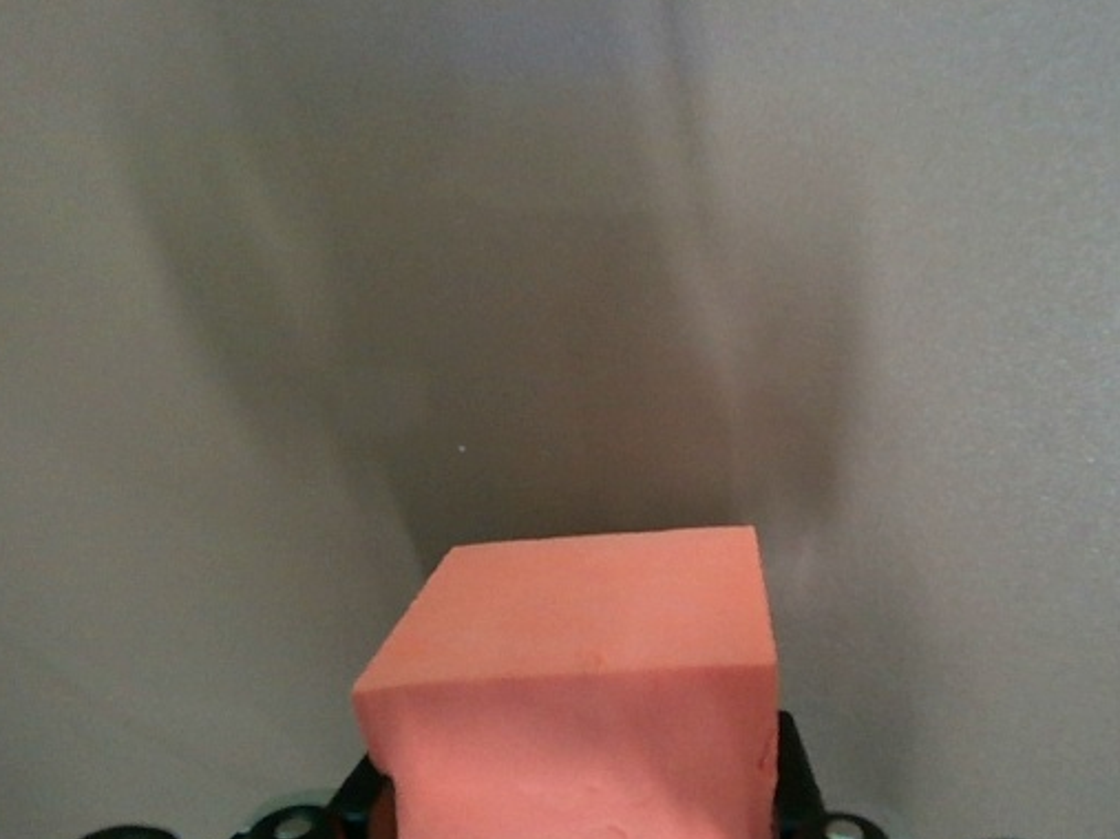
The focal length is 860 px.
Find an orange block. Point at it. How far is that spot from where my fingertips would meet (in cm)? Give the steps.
Where the fingertips would meet: at (596, 776), depth ≈ 16.4 cm
Orange block: at (566, 703), depth ≈ 12.3 cm
Forward = object depth − fingertip depth = 12.3 − 16.4 = -4.1 cm
Right of the fingertips ≈ -0.2 cm
Down from the fingertips ≈ -2.6 cm
Straight-line distance = √(forward² + right² + down²) = √((-4.1)² + (-0.2)² + (-2.6)²) = 4.9 cm
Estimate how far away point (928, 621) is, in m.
0.182
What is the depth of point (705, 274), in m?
0.165
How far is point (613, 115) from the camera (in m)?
0.157
